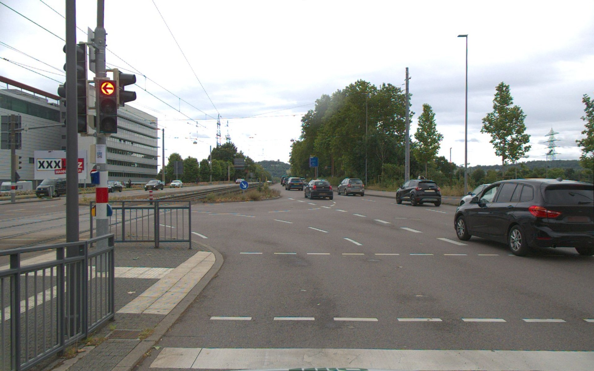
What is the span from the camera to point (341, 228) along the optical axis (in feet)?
53.4

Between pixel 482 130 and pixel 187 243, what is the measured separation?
96.8 ft

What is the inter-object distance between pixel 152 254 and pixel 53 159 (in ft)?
246

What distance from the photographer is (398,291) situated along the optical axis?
7.15m

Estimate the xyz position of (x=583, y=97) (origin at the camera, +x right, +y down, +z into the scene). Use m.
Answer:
(14.32, -4.13, 25.45)

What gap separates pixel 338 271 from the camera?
8600 mm

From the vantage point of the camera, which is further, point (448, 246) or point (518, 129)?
point (518, 129)

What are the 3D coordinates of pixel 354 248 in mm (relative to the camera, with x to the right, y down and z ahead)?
(1219, 1445, 11556)

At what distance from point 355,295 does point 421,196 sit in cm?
2373

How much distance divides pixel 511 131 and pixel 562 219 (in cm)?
2850

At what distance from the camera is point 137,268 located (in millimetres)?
8515

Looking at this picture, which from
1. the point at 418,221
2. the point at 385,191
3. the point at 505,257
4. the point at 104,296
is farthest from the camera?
the point at 385,191

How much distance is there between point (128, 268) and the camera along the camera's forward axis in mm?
8511

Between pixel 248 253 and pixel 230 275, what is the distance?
2395 millimetres

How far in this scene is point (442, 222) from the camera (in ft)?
61.5

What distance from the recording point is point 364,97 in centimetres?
6828

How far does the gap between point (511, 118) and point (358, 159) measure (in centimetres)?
3513

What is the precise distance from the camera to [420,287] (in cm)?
743

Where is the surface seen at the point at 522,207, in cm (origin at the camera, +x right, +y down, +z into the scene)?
(472, 52, 1071)

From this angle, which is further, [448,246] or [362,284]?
[448,246]

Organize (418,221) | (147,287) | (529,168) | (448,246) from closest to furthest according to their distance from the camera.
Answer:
1. (147,287)
2. (448,246)
3. (418,221)
4. (529,168)

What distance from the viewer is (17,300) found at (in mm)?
3424
